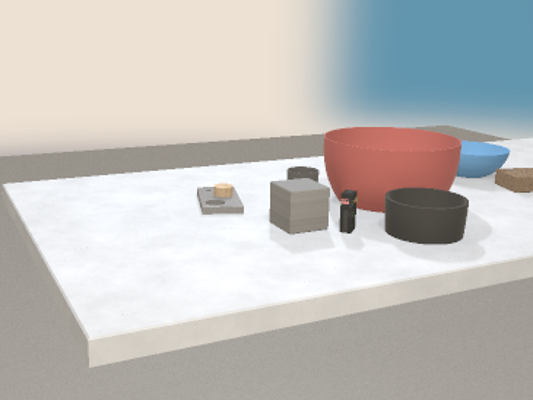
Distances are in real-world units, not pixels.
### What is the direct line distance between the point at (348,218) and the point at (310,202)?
5.3 cm

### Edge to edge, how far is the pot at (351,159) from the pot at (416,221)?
1.1 cm

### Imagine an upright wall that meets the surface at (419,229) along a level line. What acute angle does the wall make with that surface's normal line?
86°

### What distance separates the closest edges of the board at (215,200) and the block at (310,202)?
5.3 cm

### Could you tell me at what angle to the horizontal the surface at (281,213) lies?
90°

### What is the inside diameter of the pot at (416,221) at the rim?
9.8 cm

